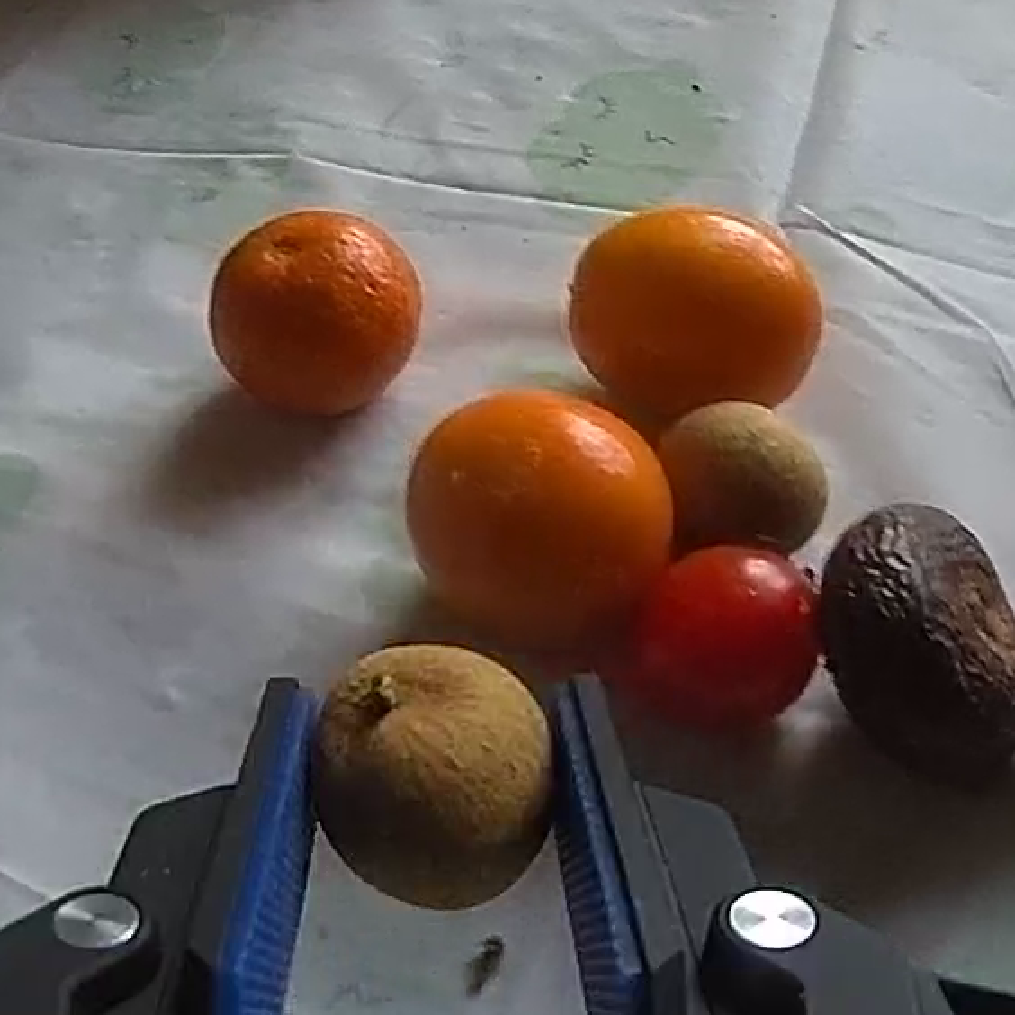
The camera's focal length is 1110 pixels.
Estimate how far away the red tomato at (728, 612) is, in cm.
15.2
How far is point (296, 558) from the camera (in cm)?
18.7
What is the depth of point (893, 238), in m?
0.223
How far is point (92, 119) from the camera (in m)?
0.304
